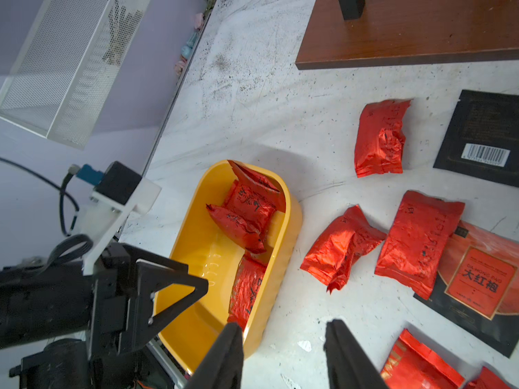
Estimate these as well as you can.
Compute the depth of the crinkled red tea bag at pixel [424, 382] in camera coordinates. Use a full sentence. The crinkled red tea bag at pixel [424, 382] sits 8.2 in from the camera.
Please report the distance between the lens and the yellow storage box. Use a full sentence. From where the picture was taken, the yellow storage box is about 14.8 in away.
